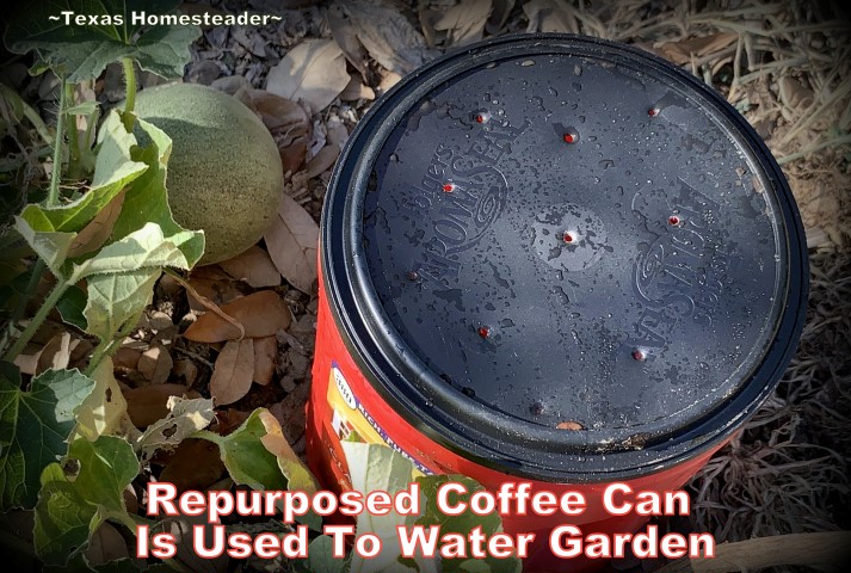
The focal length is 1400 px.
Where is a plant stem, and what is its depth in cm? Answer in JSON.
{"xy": [57, 151], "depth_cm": 55.4}
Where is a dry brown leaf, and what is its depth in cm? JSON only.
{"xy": [246, 315], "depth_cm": 64.7}
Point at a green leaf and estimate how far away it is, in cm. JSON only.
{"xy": [86, 207], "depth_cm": 53.3}
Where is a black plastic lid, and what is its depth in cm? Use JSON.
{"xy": [566, 257], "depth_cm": 50.0}
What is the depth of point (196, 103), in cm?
60.6
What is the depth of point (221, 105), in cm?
61.2
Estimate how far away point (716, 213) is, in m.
0.513
